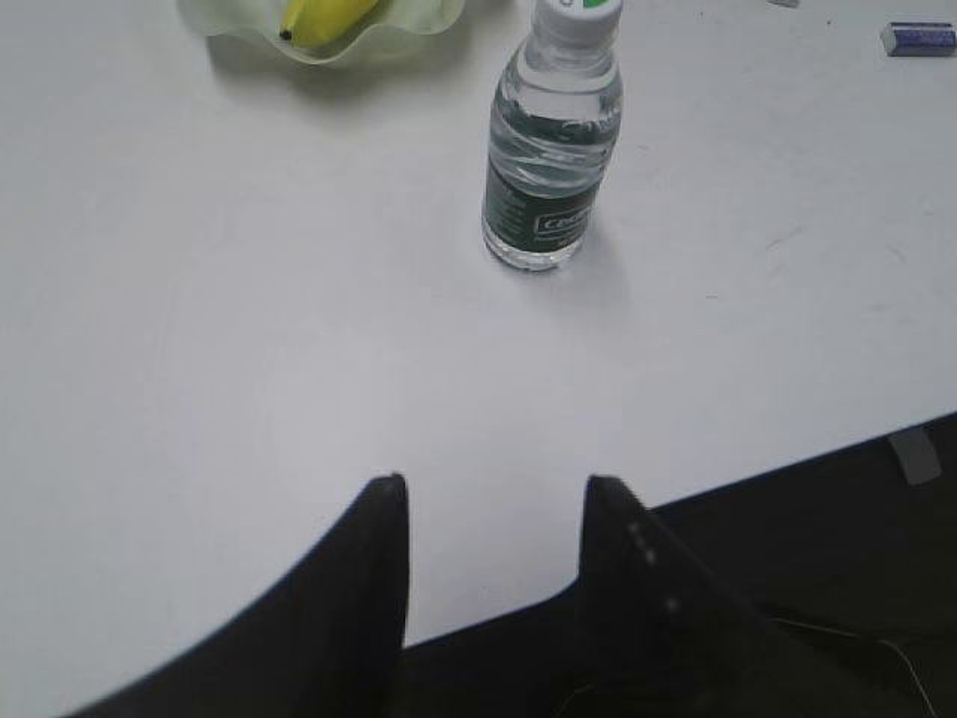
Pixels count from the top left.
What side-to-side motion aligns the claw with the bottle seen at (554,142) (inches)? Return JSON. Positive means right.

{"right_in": 1.1}

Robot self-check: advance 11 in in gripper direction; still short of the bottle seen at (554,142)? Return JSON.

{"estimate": false}

